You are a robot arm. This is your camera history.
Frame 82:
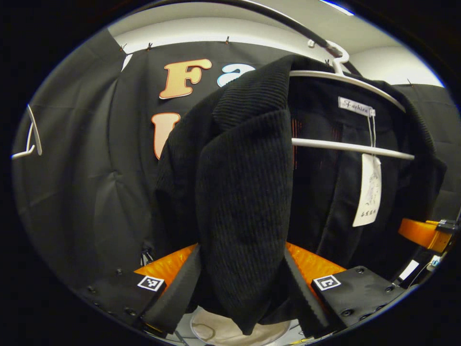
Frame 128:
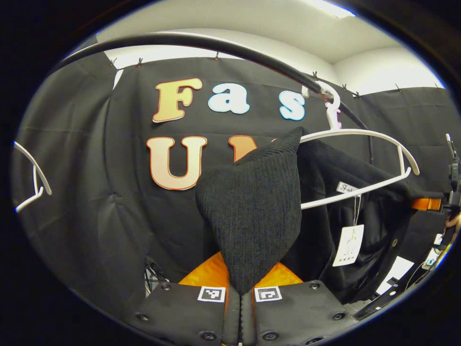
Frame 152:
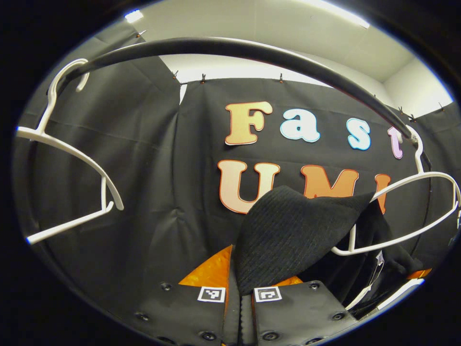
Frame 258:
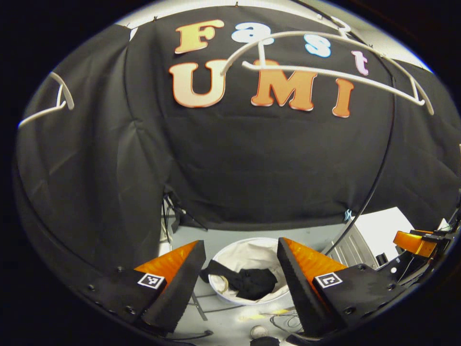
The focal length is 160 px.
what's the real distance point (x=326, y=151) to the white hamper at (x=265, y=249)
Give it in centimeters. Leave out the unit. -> 75.2
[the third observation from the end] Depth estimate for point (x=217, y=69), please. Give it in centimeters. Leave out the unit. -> 78.6
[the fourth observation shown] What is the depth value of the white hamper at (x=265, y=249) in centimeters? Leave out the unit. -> 64.5
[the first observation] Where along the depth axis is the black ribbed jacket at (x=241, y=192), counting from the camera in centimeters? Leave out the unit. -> 9.7
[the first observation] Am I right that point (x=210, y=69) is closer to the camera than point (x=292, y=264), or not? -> Nope.
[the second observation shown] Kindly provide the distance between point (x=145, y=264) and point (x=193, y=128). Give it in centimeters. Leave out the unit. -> 99.6
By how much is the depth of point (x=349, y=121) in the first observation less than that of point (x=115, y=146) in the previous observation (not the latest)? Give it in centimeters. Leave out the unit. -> 38.5
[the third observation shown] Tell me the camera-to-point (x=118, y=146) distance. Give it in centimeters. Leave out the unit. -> 52.0
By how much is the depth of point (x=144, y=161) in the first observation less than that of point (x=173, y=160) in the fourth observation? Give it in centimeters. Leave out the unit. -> 19.0
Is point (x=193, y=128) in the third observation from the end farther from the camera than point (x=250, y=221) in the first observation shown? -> Yep.
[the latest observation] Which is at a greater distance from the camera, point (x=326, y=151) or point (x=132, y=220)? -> point (x=326, y=151)
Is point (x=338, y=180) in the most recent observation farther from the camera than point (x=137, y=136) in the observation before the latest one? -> Yep.
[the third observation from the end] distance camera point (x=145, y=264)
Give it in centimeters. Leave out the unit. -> 71.6
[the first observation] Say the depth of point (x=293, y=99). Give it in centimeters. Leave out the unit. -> 13.7
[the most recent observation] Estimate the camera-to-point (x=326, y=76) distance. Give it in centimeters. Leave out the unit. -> 57.4
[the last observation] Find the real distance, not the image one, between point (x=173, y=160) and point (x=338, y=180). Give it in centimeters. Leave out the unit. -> 117.5
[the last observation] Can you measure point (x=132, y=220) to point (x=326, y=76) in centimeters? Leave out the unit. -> 145.7
